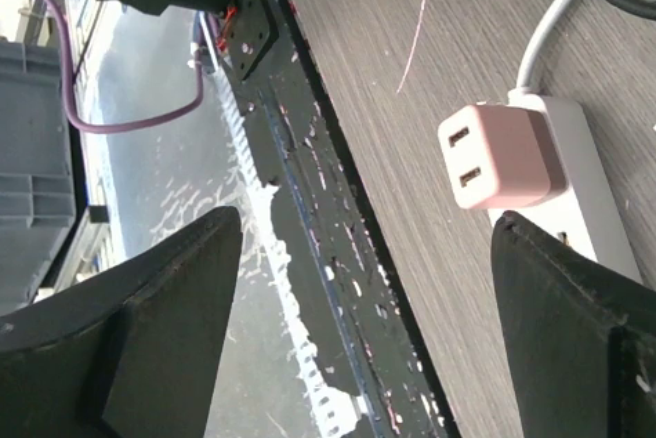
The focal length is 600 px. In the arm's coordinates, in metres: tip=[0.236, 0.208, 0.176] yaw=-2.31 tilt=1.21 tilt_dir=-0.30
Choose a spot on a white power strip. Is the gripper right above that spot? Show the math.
White power strip: at (597, 184)
Where the gripper would land: (654, 225)
Error right in the image ≈ -0.020 m
Error up in the image ≈ 0.018 m
Image right, in the arm's axes = (cos(yaw), sin(yaw)) = (cos(-2.31), sin(-2.31)) = (-0.674, -0.739)
Image up, in the arm's axes = (-sin(yaw), cos(yaw)) = (0.739, -0.674)
Move = error right × image right + error up × image up = -0.020 × (-0.674, -0.739) + 0.018 × (0.739, -0.674) = (0.027, 0.003) m
Target = tip + move = (0.236, 0.208) + (0.027, 0.003) = (0.263, 0.211) m
Distance to move = √(0.027² + 0.003²) = 0.027 m
Lined up (within 0.02 m)? 0.027 ≥ 0.02, so no
